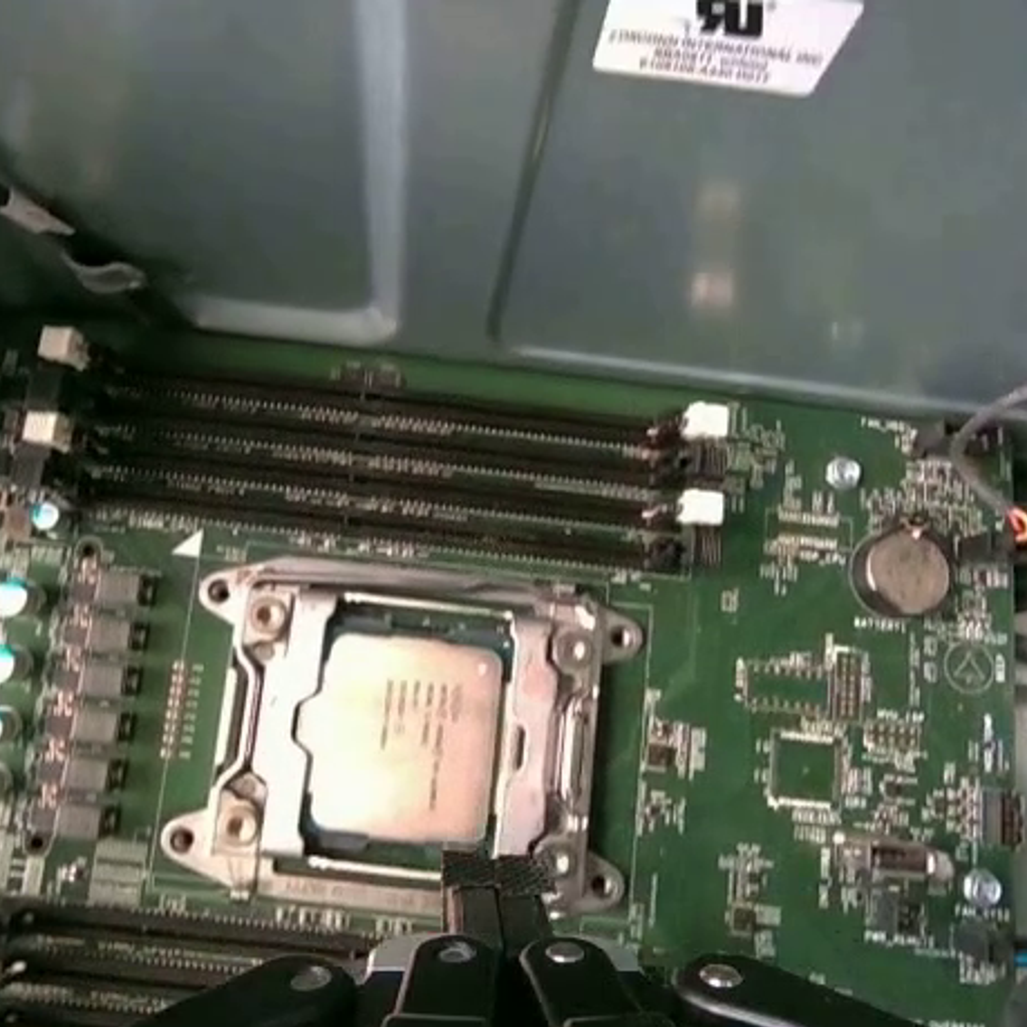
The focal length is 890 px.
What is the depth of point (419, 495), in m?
0.209
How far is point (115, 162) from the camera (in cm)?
16.0
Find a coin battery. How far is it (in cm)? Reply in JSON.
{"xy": [900, 573], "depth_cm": 20.7}
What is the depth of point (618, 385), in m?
0.218
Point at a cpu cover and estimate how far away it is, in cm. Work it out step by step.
Pixel: (560, 741)
Opposite edges: (390, 875), (415, 567)
Span in pixels = √((415 - 390)² + (875 - 567)²) = 309 px
True span ≈ 6.8 cm
Depth = focal length · true span / span in pixels = 890 · 6.8 / 309 = 19.6 cm
